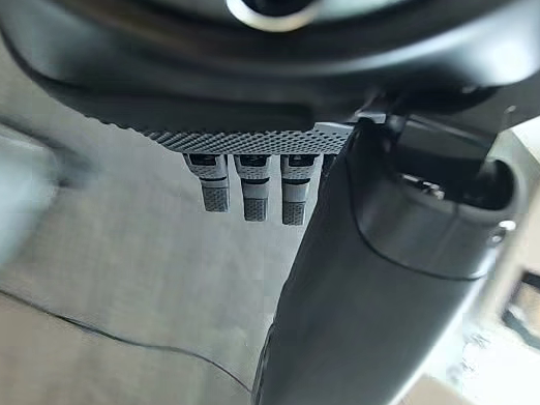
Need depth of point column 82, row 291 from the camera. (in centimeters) 68.9 cm.
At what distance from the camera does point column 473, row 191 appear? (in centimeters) 6.4 cm.
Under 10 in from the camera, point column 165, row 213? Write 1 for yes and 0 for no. 0
